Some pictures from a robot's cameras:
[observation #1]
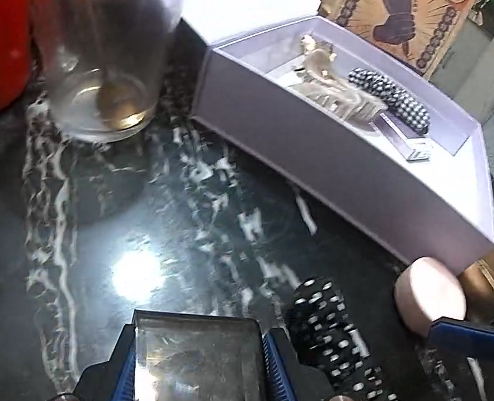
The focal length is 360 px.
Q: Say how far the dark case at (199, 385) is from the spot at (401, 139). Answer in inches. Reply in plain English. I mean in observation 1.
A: That's roughly 12 inches.
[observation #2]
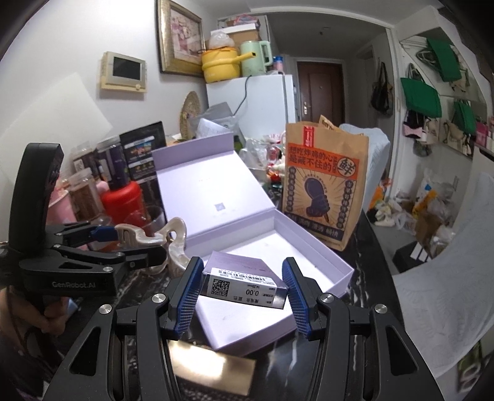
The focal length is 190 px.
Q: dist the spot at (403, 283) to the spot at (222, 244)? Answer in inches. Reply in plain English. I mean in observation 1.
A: Approximately 4 inches.
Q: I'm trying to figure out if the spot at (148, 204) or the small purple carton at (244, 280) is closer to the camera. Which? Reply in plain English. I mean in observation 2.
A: The small purple carton at (244, 280).
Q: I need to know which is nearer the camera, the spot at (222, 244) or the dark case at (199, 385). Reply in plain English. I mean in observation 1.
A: The closer one is the dark case at (199, 385).
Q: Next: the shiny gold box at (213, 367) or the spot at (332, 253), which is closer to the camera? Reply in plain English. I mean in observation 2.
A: That's the shiny gold box at (213, 367).
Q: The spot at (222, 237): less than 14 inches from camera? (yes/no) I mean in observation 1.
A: yes
